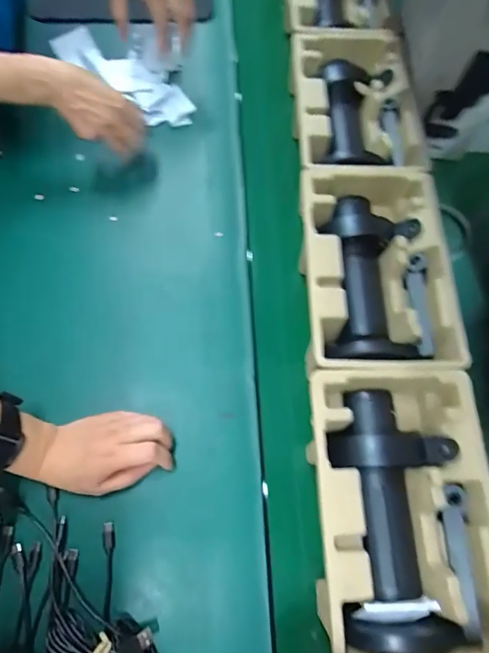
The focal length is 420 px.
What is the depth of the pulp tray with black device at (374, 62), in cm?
53.6
